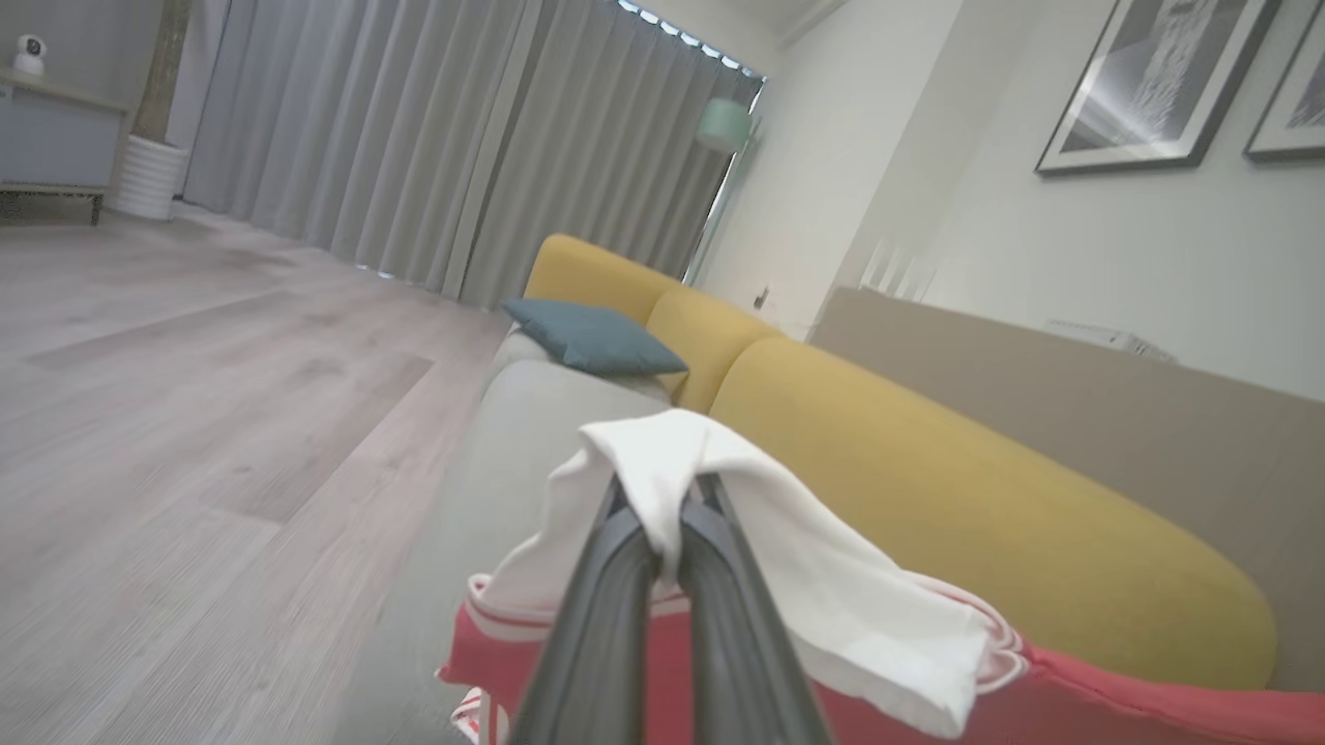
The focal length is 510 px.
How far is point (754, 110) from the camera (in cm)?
333.3
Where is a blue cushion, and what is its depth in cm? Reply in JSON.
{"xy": [594, 335], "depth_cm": 153.2}
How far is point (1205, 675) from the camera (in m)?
0.464
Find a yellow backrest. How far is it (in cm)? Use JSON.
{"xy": [984, 498], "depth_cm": 63.2}
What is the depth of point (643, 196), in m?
3.359
